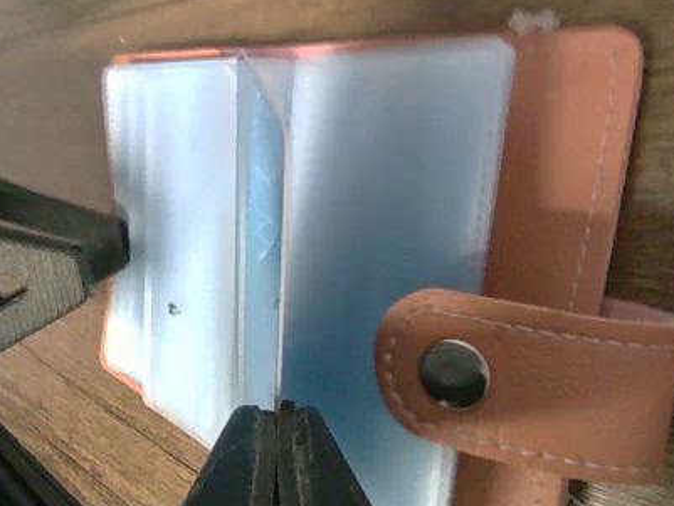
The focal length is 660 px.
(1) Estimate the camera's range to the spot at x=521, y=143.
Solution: ~11.2 centimetres
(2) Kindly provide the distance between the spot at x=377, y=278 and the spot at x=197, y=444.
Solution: ~9.7 centimetres
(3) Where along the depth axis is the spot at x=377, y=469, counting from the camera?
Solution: ~11.7 centimetres
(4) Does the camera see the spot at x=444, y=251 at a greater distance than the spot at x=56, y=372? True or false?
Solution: false
